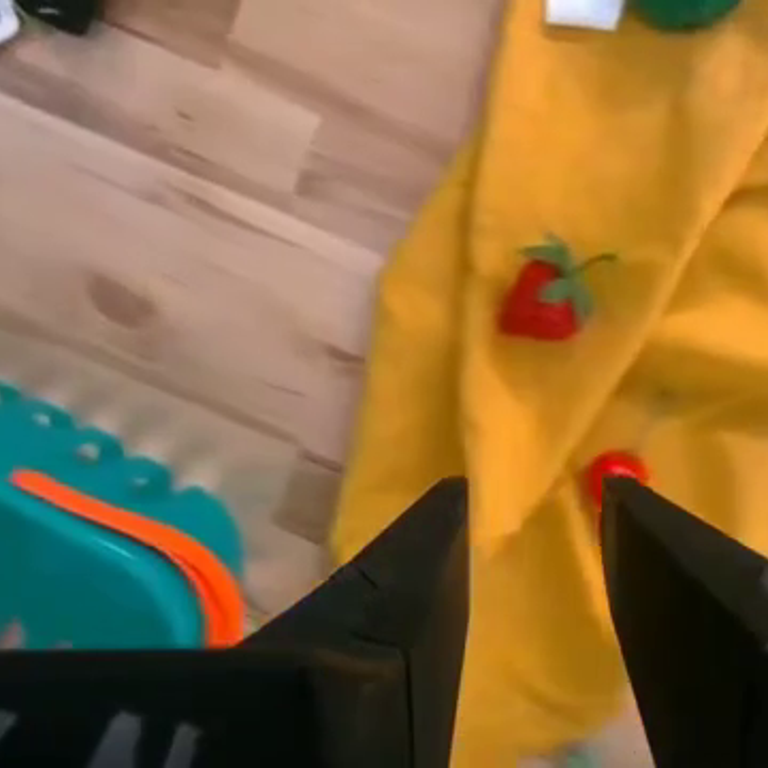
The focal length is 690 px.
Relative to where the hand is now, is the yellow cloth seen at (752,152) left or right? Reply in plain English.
Right!

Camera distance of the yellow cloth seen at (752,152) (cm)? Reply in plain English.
The camera is 24.9 centimetres from the yellow cloth seen at (752,152).

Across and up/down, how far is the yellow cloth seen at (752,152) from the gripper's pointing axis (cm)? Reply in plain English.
The sideways and vertical offset from the gripper's axis to the yellow cloth seen at (752,152) is 8.8 centimetres right and 4.7 centimetres up.

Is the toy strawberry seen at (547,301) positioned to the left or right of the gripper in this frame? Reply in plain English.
Should be right.

